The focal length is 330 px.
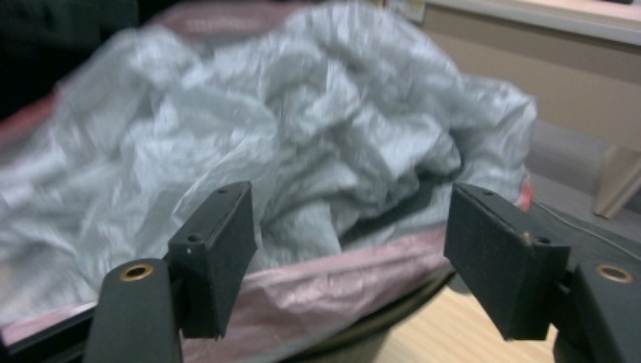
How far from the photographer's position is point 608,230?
53.78 inches

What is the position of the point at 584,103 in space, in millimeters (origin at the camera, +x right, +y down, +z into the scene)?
(1025, -304, 1266)

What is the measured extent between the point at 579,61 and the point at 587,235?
2.279 ft

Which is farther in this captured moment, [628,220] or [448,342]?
[628,220]

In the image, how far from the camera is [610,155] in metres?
1.674

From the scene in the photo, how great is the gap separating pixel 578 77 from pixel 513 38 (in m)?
0.280

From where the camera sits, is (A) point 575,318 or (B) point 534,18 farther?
(B) point 534,18

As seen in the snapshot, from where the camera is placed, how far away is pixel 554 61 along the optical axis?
125.5 centimetres

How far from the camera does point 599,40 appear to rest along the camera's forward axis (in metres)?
1.142

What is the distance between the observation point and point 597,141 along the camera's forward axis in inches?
74.20

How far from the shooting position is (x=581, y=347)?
60mm

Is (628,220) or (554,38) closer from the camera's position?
(554,38)

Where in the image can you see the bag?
(303,142)

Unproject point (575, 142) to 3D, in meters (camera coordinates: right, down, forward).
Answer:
(1.462, -0.223, 1.869)

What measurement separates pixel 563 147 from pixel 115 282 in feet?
7.431

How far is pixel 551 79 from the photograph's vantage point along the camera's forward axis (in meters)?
1.290

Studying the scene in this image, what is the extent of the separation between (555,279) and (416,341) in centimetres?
34.2

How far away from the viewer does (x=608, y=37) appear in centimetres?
111.2
